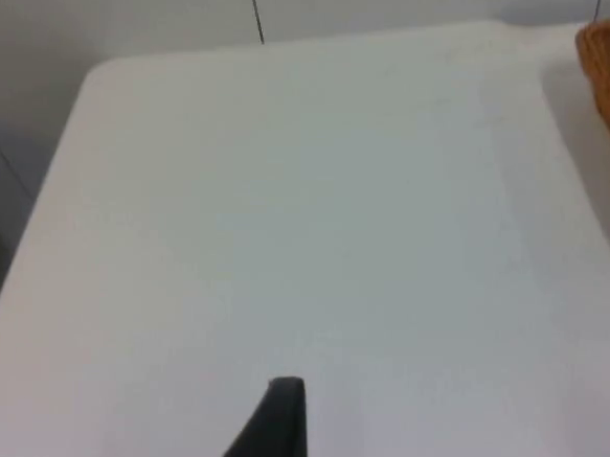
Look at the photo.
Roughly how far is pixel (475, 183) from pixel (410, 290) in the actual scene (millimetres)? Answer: In the real scene, pixel (475, 183) and pixel (410, 290) are separated by 140 millimetres, point to point.
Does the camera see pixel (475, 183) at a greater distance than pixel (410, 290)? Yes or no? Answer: Yes
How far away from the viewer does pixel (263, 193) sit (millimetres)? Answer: The camera depth at pixel (263, 193) is 613 millimetres.
